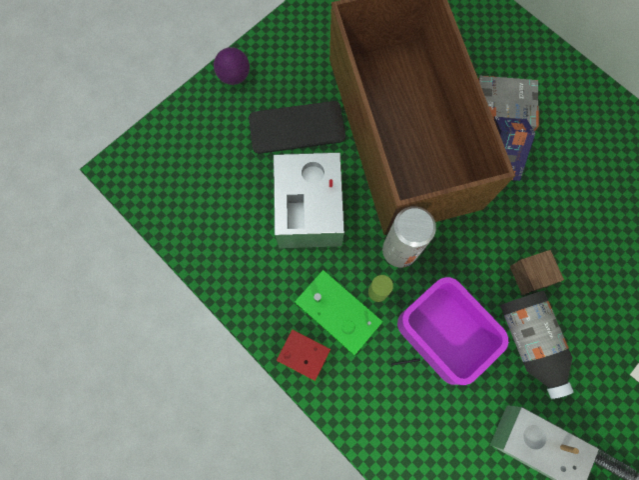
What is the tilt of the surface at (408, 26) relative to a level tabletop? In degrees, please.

90

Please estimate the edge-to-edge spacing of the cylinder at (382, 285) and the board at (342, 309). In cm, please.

1.6

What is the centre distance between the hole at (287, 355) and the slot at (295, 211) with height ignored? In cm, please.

19.2

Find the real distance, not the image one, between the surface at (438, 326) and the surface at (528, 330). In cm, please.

12.1

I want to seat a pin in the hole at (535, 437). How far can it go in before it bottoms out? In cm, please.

1.2

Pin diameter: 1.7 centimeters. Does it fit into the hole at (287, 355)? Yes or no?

No

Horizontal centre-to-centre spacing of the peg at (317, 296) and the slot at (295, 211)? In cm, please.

11.5

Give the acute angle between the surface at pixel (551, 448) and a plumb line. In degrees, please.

90

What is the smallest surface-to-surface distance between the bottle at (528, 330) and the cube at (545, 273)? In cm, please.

0.5

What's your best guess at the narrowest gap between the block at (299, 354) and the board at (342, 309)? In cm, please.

1.7

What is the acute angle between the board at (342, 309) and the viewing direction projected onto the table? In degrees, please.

49

